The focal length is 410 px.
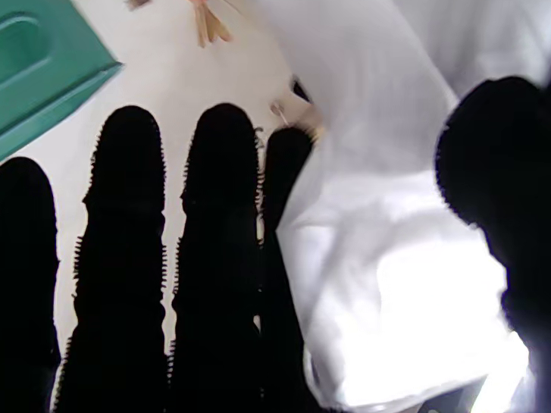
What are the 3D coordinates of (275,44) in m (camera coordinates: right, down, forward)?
(-0.003, -0.312, 0.799)

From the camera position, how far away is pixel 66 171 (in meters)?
0.583

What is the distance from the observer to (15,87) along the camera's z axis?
0.207 meters

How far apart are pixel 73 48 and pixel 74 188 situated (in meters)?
0.409

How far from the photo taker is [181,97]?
0.692 m

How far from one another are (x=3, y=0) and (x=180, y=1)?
1.790ft

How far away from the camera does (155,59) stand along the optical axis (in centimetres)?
66.8

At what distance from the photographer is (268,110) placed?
78.8 centimetres

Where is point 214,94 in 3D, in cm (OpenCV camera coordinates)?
(-11.1, -20.0, 72.6)

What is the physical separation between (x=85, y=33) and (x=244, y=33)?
0.568 metres

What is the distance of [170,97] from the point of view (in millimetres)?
682

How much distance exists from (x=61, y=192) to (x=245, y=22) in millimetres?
456

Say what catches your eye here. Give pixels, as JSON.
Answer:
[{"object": "white gloves", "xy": [405, 155]}]

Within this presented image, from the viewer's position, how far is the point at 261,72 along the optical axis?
2.562ft

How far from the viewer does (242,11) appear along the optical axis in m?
0.763
